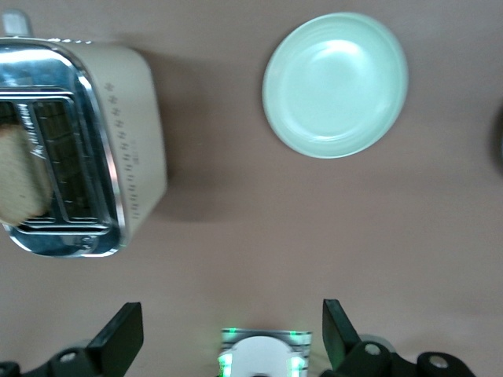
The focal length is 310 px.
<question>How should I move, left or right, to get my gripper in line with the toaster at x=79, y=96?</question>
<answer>That's left.</answer>
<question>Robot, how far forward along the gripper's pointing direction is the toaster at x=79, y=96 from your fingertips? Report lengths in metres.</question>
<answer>Roughly 0.145 metres.</answer>
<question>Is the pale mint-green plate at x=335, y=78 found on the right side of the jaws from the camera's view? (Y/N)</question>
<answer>Y.</answer>
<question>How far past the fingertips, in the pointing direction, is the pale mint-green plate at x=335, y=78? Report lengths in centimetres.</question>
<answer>29.9 centimetres along the approach axis.</answer>
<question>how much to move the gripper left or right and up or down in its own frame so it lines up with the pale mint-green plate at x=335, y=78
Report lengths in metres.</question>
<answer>Move the gripper 0.130 metres right and 0.202 metres up.</answer>
